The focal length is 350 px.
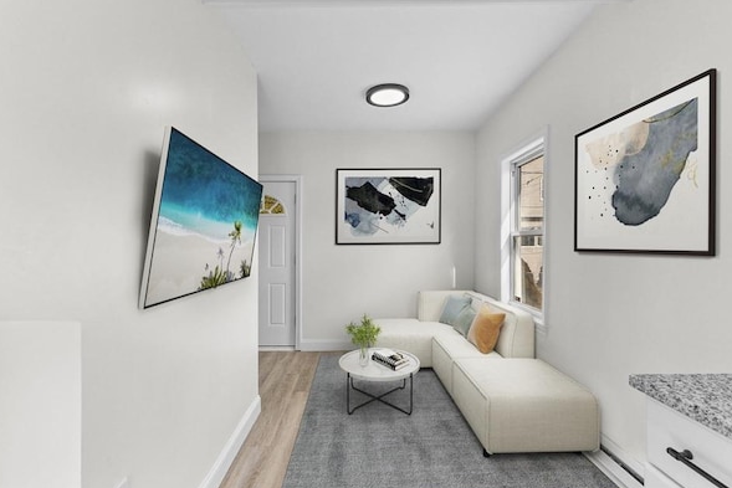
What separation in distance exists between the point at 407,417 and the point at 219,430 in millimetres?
1282

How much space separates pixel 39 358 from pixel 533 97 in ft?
10.2

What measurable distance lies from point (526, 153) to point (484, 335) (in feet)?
5.26

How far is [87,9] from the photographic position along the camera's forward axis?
3.06 ft

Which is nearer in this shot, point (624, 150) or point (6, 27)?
point (6, 27)

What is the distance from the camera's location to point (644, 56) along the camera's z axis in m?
1.67

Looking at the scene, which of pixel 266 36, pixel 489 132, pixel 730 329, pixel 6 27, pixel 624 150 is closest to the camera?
pixel 6 27

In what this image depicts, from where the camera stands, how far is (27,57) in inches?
30.1

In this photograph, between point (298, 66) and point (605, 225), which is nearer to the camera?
point (605, 225)

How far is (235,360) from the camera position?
2.10m

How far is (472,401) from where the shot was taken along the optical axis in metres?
2.22

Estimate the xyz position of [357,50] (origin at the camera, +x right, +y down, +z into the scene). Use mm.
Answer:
(-60, -1305, 2312)

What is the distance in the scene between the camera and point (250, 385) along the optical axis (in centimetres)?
240

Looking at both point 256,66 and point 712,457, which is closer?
point 712,457

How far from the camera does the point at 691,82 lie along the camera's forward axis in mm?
1413

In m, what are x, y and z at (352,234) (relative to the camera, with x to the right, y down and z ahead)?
(-0.16, -0.12, 4.09)

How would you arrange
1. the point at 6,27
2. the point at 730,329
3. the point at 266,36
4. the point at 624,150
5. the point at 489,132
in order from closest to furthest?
1. the point at 6,27
2. the point at 730,329
3. the point at 624,150
4. the point at 266,36
5. the point at 489,132

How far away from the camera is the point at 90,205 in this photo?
96 cm

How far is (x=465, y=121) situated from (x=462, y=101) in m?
0.57

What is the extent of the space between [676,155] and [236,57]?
2.36m

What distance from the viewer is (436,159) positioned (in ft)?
13.5

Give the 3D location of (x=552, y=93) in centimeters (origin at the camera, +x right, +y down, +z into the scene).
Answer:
(131, -106, 244)

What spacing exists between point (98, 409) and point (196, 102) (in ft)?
4.23
